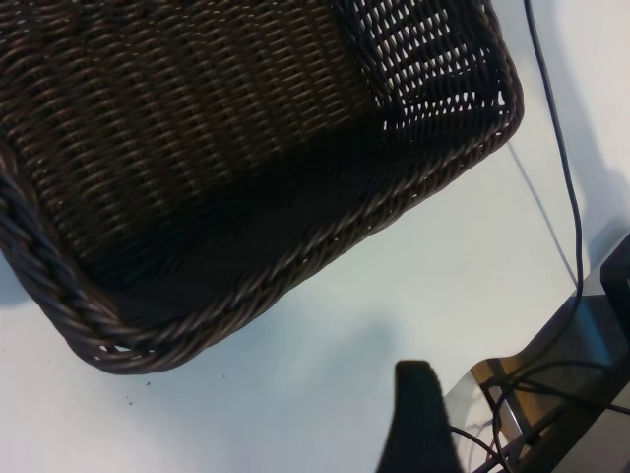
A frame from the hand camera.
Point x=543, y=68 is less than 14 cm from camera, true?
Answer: No.
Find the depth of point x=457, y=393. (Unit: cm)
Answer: 27.9
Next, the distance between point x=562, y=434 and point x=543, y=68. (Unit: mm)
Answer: 231
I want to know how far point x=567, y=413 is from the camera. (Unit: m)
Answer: 0.317
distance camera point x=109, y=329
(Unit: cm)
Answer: 13.4
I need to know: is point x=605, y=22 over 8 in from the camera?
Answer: Yes.
